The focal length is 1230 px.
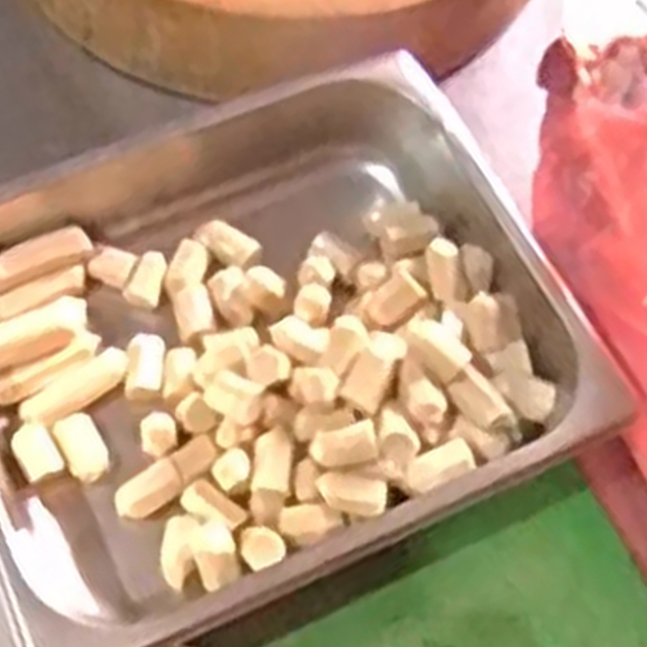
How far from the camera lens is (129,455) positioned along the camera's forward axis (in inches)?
26.22

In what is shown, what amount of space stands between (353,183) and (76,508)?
24.9 centimetres

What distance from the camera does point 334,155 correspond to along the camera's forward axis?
0.735 m

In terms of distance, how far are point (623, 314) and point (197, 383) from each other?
22.8 centimetres

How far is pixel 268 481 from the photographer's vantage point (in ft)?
2.107

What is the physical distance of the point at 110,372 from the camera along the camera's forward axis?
67.5 centimetres

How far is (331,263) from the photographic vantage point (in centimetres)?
70.3

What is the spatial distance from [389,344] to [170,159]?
0.550 feet

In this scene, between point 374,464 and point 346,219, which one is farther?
point 346,219

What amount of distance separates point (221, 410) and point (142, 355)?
62 mm

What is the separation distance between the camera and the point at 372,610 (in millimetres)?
643

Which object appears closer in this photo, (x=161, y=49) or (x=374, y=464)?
(x=374, y=464)

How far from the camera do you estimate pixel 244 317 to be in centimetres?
68.9

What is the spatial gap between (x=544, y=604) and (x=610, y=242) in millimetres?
191

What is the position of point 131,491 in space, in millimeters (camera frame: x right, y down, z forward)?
(-102, 88, 656)

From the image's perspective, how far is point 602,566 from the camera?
64.4 cm

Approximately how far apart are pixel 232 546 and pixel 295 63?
0.940ft

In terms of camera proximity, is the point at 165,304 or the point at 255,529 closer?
the point at 255,529

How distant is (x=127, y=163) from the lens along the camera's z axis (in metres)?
0.689

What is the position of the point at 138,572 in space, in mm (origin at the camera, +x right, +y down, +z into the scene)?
(-96, 128, 650)

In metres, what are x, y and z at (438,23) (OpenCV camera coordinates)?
(0.070, -0.181, 0.733)
